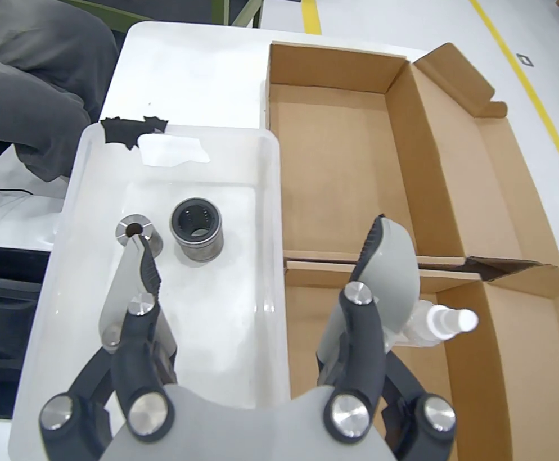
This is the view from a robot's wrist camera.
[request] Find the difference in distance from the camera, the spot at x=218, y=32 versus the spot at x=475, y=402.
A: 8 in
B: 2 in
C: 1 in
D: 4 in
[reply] A
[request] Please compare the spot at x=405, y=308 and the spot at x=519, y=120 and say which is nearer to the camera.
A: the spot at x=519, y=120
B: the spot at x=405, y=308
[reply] B
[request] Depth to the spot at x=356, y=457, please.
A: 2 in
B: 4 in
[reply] A
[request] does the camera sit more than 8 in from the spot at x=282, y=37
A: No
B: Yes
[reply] B
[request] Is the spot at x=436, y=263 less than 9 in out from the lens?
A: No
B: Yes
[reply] A
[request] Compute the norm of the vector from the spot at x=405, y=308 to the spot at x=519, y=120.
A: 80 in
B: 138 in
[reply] A
